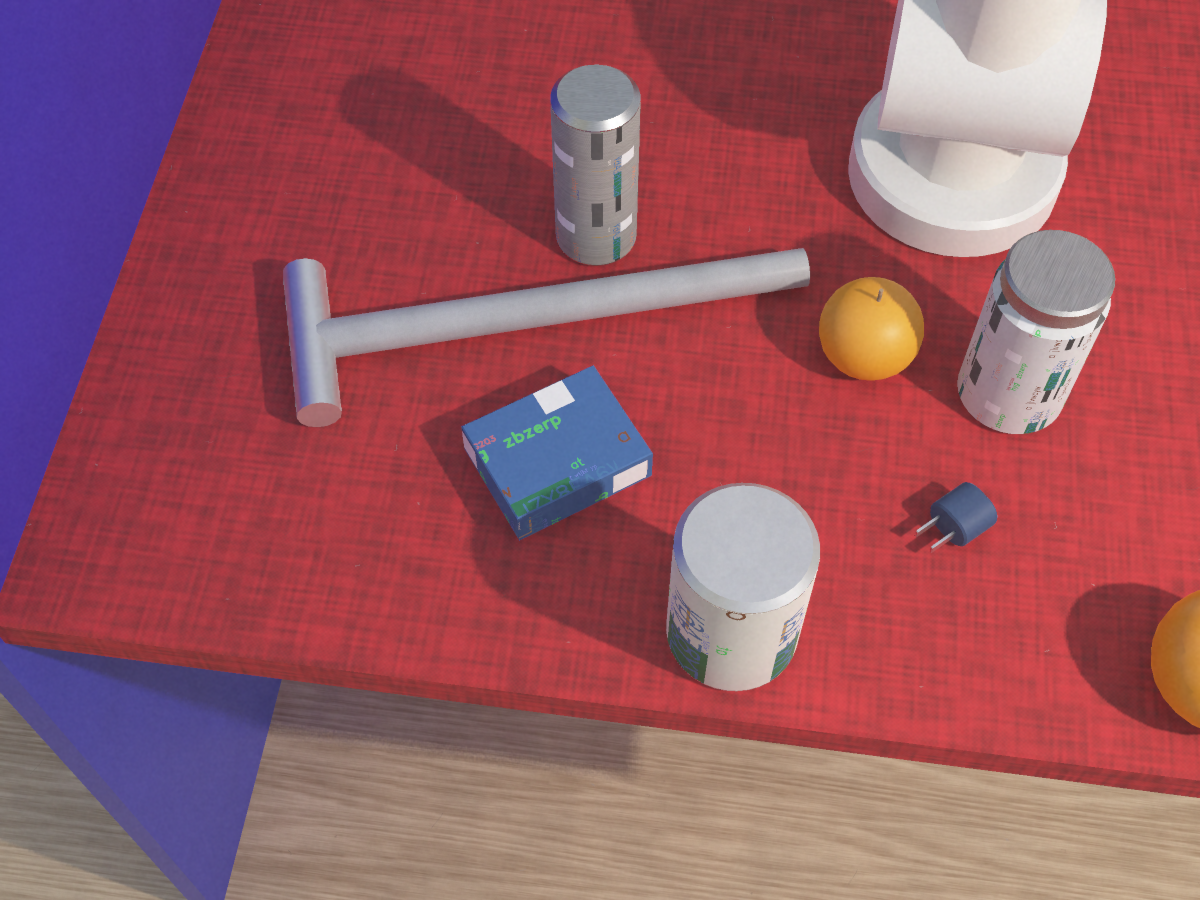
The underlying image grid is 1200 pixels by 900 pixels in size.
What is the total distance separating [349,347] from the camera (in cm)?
94.0

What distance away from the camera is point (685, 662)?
32.84 inches

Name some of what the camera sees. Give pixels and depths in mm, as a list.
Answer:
- can (595, 163): 904 mm

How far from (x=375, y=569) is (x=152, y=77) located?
37.8 centimetres

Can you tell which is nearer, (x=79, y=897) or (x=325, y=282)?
(x=325, y=282)

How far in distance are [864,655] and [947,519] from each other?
3.71 inches

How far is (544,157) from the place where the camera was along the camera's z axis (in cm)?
104.2

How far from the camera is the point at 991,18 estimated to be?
853mm

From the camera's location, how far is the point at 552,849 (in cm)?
142.3

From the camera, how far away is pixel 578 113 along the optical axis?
88.2cm

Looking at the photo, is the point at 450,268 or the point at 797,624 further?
the point at 450,268

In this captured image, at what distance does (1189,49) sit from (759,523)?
571 millimetres

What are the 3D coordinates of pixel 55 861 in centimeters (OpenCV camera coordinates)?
(-50.7, 38.3, 141.8)

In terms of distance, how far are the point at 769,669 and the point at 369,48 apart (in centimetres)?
55.3

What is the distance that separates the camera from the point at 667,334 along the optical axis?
966mm

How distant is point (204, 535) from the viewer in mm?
892

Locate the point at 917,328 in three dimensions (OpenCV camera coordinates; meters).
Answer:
(0.190, -0.073, 0.912)

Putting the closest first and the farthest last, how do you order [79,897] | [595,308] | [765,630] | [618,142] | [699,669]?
[765,630]
[699,669]
[618,142]
[595,308]
[79,897]
